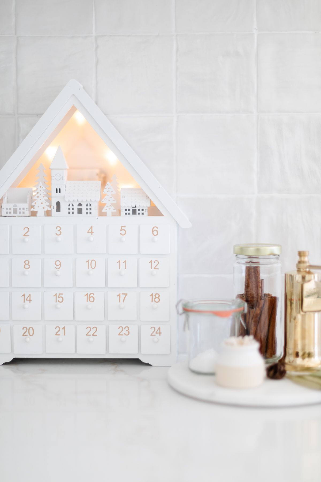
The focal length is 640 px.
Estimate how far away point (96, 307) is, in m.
0.80
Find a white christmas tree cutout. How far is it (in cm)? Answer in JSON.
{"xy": [41, 194], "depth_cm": 80.9}
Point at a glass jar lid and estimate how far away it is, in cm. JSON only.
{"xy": [213, 307], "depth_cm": 70.5}
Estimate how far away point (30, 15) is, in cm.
85.1
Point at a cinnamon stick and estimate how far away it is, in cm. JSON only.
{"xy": [272, 331], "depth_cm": 73.7}
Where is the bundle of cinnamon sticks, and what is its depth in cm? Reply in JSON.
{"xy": [259, 313], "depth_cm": 73.0}
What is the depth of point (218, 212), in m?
0.85
